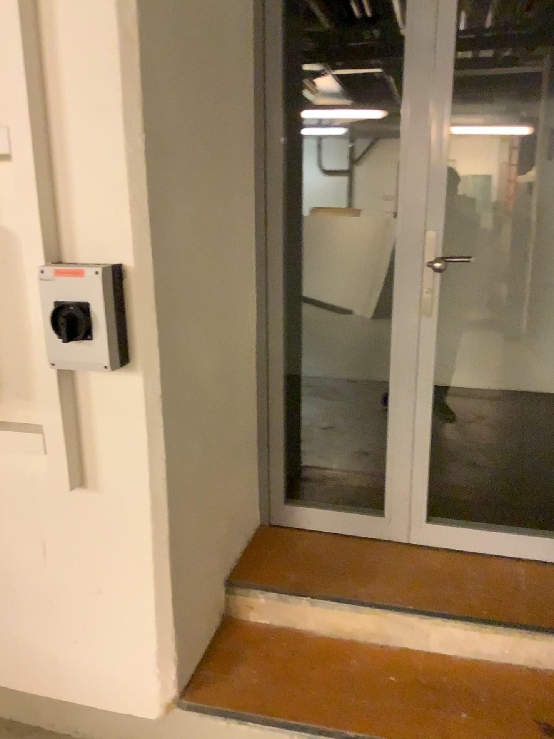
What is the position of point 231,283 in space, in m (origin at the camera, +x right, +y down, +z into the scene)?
(-0.15, -0.26, 1.99)

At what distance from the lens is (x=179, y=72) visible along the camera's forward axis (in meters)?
1.50

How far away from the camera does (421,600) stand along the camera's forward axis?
6.46ft

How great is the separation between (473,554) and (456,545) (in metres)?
0.07

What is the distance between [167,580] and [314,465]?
1469mm

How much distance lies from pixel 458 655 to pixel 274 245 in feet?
4.88

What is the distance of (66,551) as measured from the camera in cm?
167

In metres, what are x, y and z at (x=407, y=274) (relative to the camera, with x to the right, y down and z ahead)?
(0.43, -0.29, 2.02)

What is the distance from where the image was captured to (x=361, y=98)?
156 inches

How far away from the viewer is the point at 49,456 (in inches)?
63.0

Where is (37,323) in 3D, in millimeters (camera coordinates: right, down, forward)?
(-575, -92, 1477)

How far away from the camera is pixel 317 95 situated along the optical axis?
4.03 meters

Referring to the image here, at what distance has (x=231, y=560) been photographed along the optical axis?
216cm

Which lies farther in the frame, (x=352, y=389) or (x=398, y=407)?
(x=352, y=389)

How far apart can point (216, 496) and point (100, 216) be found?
972 millimetres

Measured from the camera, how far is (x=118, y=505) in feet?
5.21

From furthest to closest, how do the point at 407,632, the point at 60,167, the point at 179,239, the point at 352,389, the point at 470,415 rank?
the point at 352,389 > the point at 470,415 > the point at 407,632 > the point at 179,239 > the point at 60,167

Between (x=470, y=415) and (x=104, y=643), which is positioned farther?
(x=470, y=415)

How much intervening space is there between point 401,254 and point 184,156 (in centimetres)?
81

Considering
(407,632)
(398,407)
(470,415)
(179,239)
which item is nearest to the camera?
(179,239)

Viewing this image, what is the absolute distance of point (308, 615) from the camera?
6.55 feet

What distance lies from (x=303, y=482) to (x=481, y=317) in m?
2.01

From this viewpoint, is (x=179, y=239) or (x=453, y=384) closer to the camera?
(x=179, y=239)
